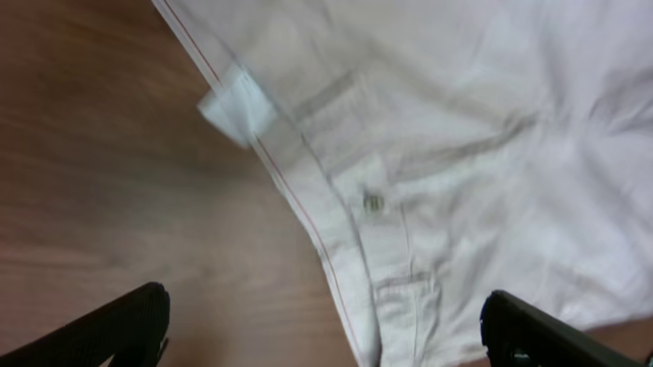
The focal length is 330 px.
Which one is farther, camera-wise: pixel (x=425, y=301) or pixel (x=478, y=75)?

pixel (x=425, y=301)

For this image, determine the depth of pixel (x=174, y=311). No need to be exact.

28 cm

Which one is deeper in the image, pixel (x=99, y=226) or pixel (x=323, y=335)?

pixel (x=323, y=335)

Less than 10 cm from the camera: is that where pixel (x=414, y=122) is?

no

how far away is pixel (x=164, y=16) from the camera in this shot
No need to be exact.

19 cm

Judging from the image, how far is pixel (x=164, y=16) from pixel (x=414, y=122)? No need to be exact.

18 cm

